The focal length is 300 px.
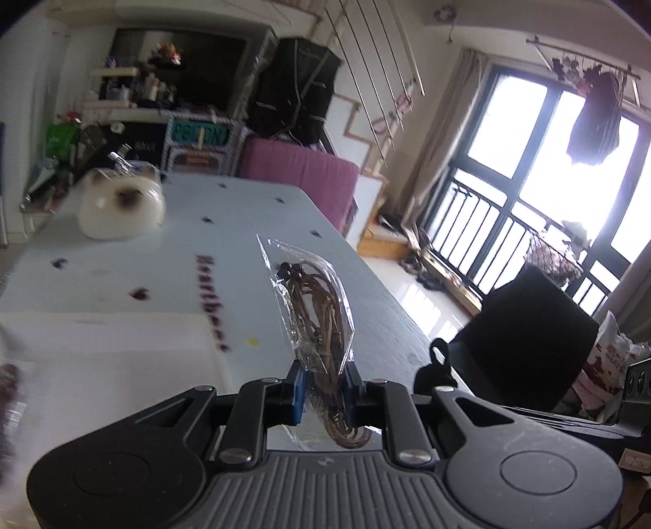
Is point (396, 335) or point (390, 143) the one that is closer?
point (396, 335)

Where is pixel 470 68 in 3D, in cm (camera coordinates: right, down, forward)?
(137.5, -216.5, 201.0)

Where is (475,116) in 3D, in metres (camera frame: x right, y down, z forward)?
(1.439, -1.728, 2.260)

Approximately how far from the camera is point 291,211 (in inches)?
31.25

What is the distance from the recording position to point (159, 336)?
298mm

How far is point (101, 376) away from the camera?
0.25 m

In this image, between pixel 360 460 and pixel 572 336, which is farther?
pixel 572 336

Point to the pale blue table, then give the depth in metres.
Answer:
[171, 252], 0.473 metres

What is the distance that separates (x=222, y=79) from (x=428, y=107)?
6.134ft

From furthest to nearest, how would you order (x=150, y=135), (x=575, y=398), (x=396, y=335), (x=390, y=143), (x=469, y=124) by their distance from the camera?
(x=469, y=124) → (x=390, y=143) → (x=150, y=135) → (x=575, y=398) → (x=396, y=335)

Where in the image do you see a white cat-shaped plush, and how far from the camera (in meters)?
(122, 208), 0.418 meters

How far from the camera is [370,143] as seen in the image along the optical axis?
195.5cm

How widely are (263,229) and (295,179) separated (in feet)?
3.94

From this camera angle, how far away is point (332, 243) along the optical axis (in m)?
0.71

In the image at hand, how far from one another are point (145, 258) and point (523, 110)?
116.09 inches

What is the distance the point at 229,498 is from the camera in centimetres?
5.0

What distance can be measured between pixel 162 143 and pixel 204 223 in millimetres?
1345

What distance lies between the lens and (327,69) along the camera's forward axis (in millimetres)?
1444

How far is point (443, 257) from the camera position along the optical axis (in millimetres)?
2758
